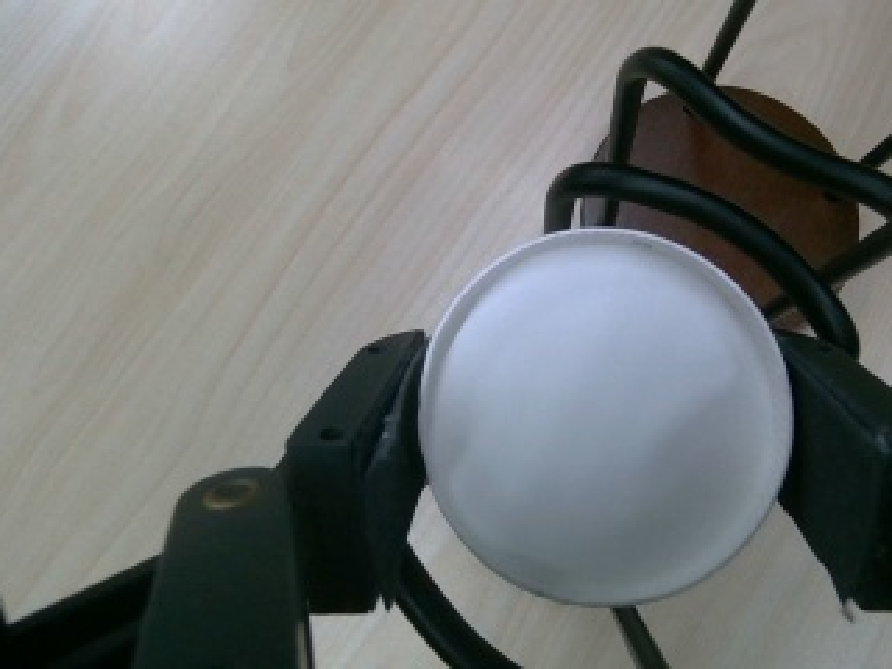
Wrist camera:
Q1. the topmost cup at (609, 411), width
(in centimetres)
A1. 5.0 cm.

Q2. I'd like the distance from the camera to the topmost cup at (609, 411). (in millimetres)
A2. 81 mm.

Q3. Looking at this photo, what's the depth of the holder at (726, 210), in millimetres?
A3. 108 mm.

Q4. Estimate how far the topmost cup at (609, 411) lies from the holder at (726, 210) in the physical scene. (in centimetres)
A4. 4.8 cm.

